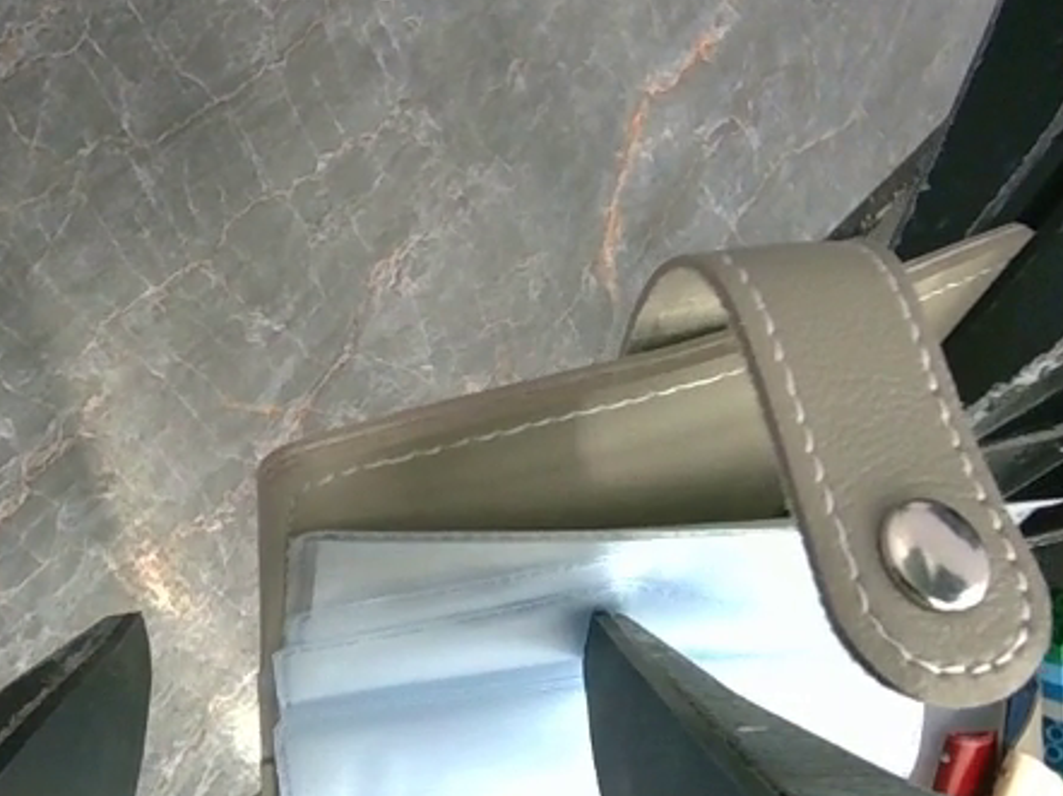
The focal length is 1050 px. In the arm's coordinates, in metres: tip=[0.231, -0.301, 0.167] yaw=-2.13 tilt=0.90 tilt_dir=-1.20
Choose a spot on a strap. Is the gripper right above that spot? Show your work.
Strap: at (919, 554)
Where the gripper would land: (5, 480)
Error right in the picture ≈ -0.003 m
Error up in the picture ≈ 0.028 m, after correcting for the viewing angle (in raw pixels, the point is below the landing spot)
Picture right, in the arm's axes = (cos(yaw), sin(yaw)) = (cos(-2.13), sin(-2.13)) = (-0.531, -0.848)
Picture up, in the arm's axes = (-sin(yaw), cos(yaw)) = (0.848, -0.531)
Move = error right · picture right + error up · picture up = -0.003 · (-0.531, -0.848) + 0.028 · (0.848, -0.531) = (0.025, -0.012) m
Target = tip + move = (0.231, -0.301) + (0.025, -0.012) = (0.256, -0.313) m
Distance to move = √(0.025² + (-0.012)²) = 0.028 m
Lined up (within 0.02 m)? 0.028 ≥ 0.02, so no
